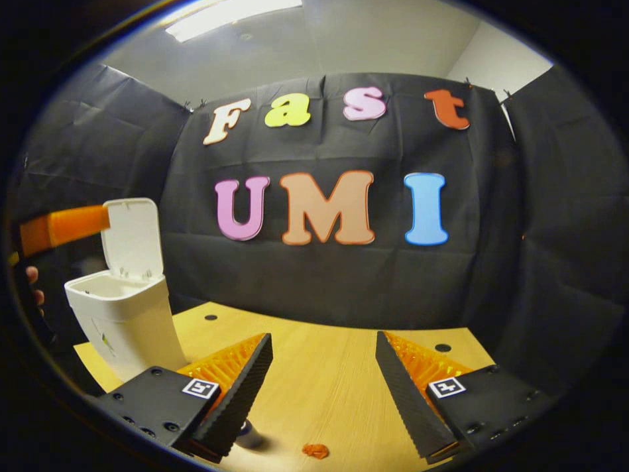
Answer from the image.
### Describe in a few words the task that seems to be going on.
Possibly putting rubbish in a bin.

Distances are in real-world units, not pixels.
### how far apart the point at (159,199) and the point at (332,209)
Roughly 99.3 centimeters.

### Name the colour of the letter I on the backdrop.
The letter I is light blue.

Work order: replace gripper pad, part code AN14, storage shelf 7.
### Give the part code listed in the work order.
AN14

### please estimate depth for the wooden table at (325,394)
Around 34.5 centimeters.

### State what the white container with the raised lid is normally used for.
It is normally used for holding rubbish.

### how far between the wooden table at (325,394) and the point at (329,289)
49.1 centimeters

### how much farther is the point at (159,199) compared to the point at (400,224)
27.0 centimeters.

